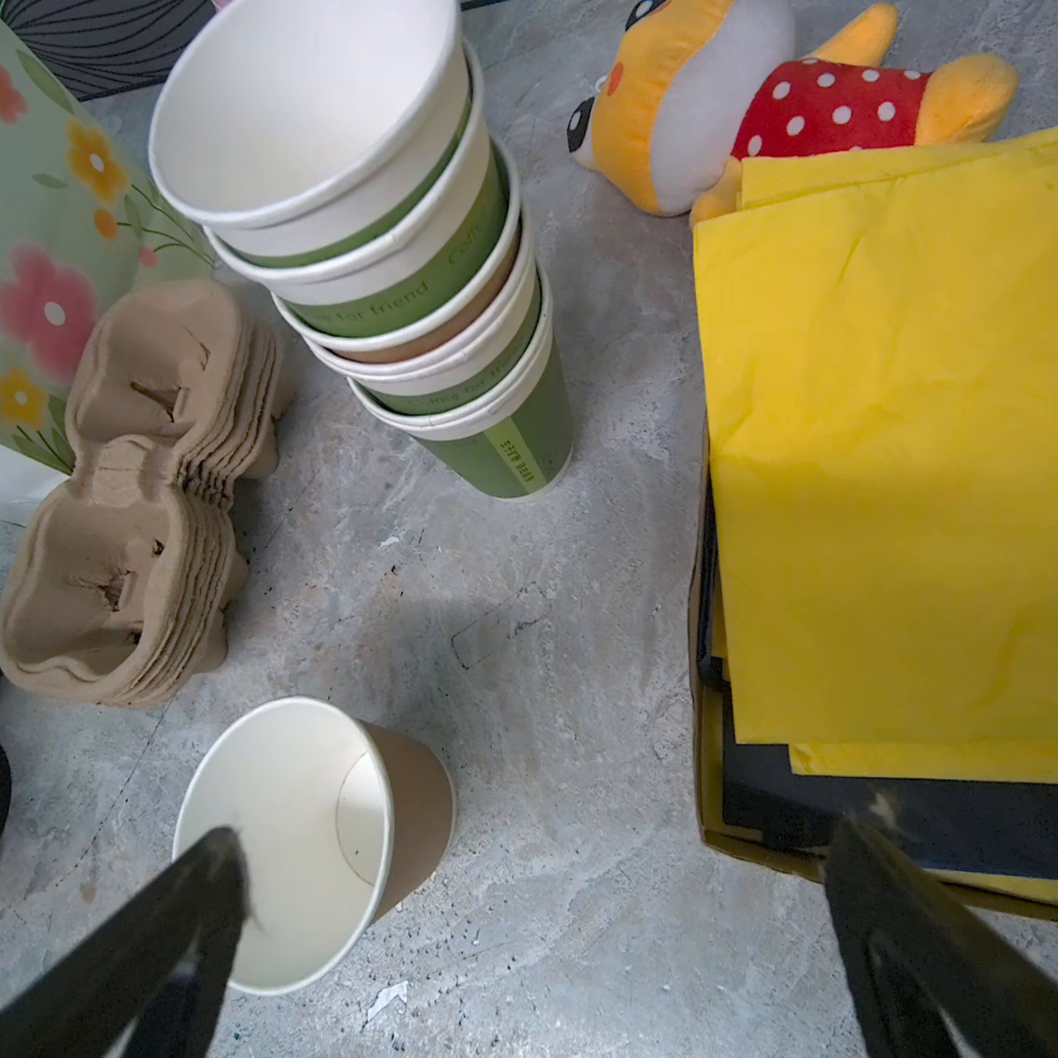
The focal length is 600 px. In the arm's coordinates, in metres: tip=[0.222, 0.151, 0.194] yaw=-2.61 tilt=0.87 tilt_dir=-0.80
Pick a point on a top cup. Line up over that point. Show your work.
Top cup: at (313, 104)
Spot straight below the gripper: (642, 802)
Gap right in the image ≈ -0.066 m
Gap up in the image ≈ 0.185 m
Image right, in the arm's axes = (cos(yaw), sin(yaw)) = (cos(-2.61), sin(-2.61)) = (-0.862, -0.507)
Image up, in the arm's axes = (-sin(yaw), cos(yaw)) = (0.507, -0.862)
Move = gap right × image right + gap up × image up = -0.066 × (-0.862, -0.507) + 0.185 × (0.507, -0.862) = (0.151, -0.126) m
Target = tip + move = (0.222, 0.151) + (0.151, -0.126) = (0.373, 0.025) m
Distance to move = √(0.151² + (-0.126)²) = 0.197 m
Lined up before moving (within 0.02 m)? 0.197 ≥ 0.02, so no
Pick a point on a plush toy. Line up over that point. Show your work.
Plush toy: at (707, 97)
Spot straight below the gripper: (642, 802)
Gap right in the image ≈ 0.059 m
Gap up in the image ≈ 0.304 m
Image right, in the arm's axes = (cos(yaw), sin(yaw)) = (cos(-2.61), sin(-2.61)) = (-0.862, -0.507)
Image up, in the arm's axes = (-sin(yaw), cos(yaw)) = (0.507, -0.862)
Move = gap right × image right + gap up × image up = 0.059 × (-0.862, -0.507) + 0.304 × (0.507, -0.862) = (0.103, -0.292) m
Target = tip + move = (0.222, 0.151) + (0.103, -0.292) = (0.325, -0.141) m
Distance to move = √(0.103² + (-0.292)²) = 0.310 m
Lined up before moving (within 0.02 m)? 0.310 ≥ 0.02, so no
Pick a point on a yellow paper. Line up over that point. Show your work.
Yellow paper: at (1031, 380)
Spot straight below the gripper: (642, 802)
Gap right in the image ≈ 0.157 m
Gap up in the image ≈ 0.137 m
Image right, in the arm's axes = (cos(yaw), sin(yaw)) = (cos(-2.61), sin(-2.61)) = (-0.862, -0.507)
Image up, in the arm's axes = (-sin(yaw), cos(yaw)) = (0.507, -0.862)
Move = gap right × image right + gap up × image up = 0.157 × (-0.862, -0.507) + 0.137 × (0.507, -0.862) = (-0.066, -0.198) m
Target = tip + move = (0.222, 0.151) + (-0.066, -0.198) = (0.156, -0.047) m
Distance to move = √((-0.066)² + (-0.198)²) = 0.209 m
Lined up before moving (within 0.02 m)? 0.209 ≥ 0.02, so no
